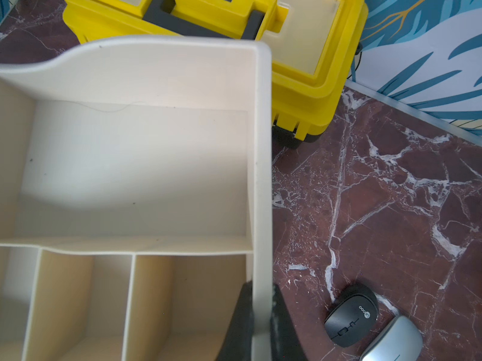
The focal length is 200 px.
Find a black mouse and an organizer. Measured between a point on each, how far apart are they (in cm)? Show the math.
Black mouse: pixel (351, 319), depth ≈ 32.7 cm
Organizer: pixel (124, 209), depth ≈ 14.6 cm
Gap across the image ≈ 31.2 cm
Depth gap = 32.7 − 14.6 = 18.1 cm
Straight-line distance = √(gap across the image² + depth gap²) = √(31.2² + 18.1²) = 36.1 cm
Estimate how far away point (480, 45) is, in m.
0.288
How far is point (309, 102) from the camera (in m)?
0.224
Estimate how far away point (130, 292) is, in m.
0.104
